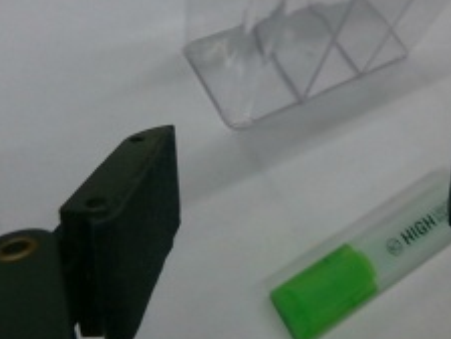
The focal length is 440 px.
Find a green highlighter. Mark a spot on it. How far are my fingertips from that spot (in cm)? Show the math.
Where the fingertips would meet: pixel (316, 152), depth: about 11.4 cm
Green highlighter: pixel (393, 241), depth: about 19.3 cm
Forward = object depth - fingertip depth = 19.3 - 11.4 = 7.9 cm
Right of the fingertips: about 4.1 cm
Down from the fingertips: about 4.4 cm
Straight-line distance = sqrt(forward^2 + right^2 + down^2) = sqrt(7.9^2 + 4.1^2 + 4.4^2) = 9.9 cm
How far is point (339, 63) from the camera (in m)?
0.219
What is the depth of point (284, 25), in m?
0.161
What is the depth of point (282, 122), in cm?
22.7
